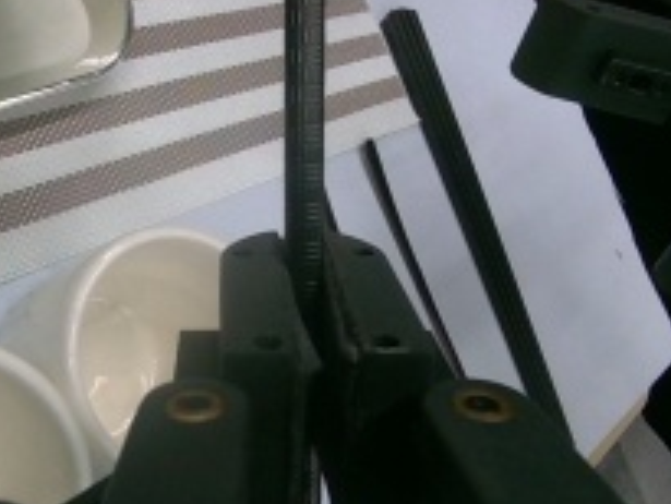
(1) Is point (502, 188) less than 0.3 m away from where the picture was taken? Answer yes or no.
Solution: no
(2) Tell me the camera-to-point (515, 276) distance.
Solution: Roughly 0.382 m from the viewpoint.
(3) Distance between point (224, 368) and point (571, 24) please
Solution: That's roughly 0.136 m.
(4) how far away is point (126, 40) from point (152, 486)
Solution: Roughly 0.200 m in a straight line.
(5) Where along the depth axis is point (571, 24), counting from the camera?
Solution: Approximately 0.177 m.
